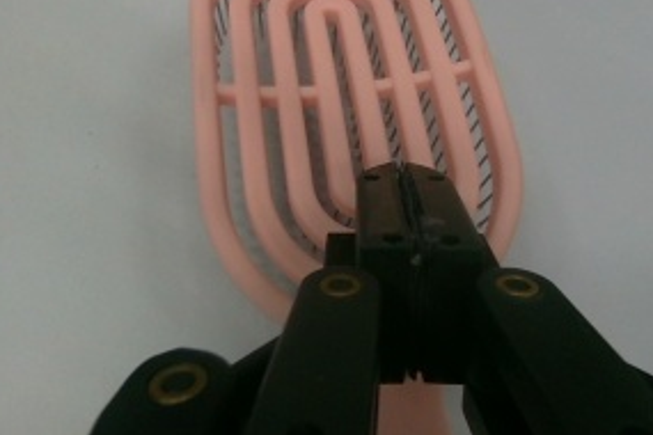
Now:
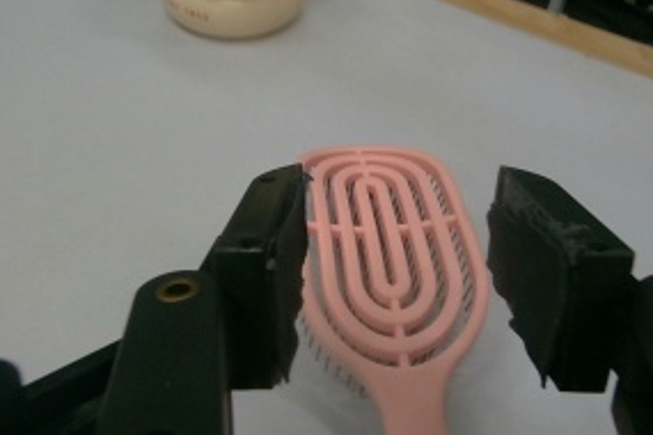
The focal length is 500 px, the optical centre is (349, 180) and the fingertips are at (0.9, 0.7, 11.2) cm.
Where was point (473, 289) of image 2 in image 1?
[494, 178]
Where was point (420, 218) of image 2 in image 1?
[412, 67]
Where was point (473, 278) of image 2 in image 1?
[494, 162]
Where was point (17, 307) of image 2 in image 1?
out of view
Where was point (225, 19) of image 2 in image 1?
out of view
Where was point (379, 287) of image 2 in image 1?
[339, 188]
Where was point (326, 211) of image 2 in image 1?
[252, 63]
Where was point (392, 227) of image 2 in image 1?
[366, 85]
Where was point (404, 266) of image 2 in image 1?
[382, 149]
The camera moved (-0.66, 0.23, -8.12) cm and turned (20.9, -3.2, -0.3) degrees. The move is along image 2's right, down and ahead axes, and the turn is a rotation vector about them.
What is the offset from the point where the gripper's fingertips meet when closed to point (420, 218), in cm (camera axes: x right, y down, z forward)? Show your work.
Same point in image 1: (412, 67)
Lens distortion: small
With the camera's turn undone = (412, 67) rotated by (-20.9, 3.2, 0.3) degrees = (440, 252)
Parallax in y = 252 - 218 = 34 px
Pixels from centre = 252 - 180 = 72 px
Depth = (focal length * move down - pixels from centre * move ahead) / parallax = (500 * 0.23 - 72 * (-8.12)) / 34 = (115 - (-584.64)) / 34 = 699.64 / 34 = 20.6 cm
Right of the camera = (x - centre x) * depth / focal length = (420 - 349) * 20.6 / 500 = 2.9 cm
Down from the camera = (y - centre y) * depth / focal length = (218 - 180) * 20.6 / 500 = 1.6 cm
From the fingertips = (right, down, depth) - fingertips = (2.9, 1.6, 20.6) - (0.9, 0.7, 11.2) = (2.0, 0.9, 9.4) cm
Is that point where the fingertips would close? no
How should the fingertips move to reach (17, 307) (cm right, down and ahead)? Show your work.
Same point in image 1: out of view, so can't triangulate
Depth by eye ≈ 20.0 cm
Right of the camera ≈ -13.4 cm
Down from the camera ≈ 5.2 cm
From the fingertips = (right, down, depth) - fingertips = (-13.4, 5.2, 20.0) - (0.9, 0.7, 11.2) = (-14.3, 4.5, 8.8) cm
Is that point where the fingertips would close? no
